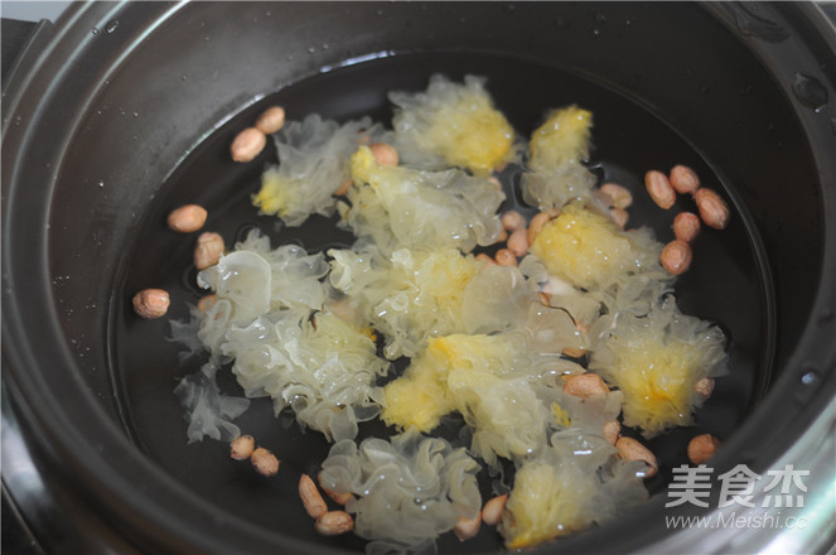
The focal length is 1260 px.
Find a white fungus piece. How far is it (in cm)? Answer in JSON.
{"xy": [289, 337], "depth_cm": 42.6}
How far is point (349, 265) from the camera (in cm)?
44.1
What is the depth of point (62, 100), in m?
0.415
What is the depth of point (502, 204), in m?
0.467
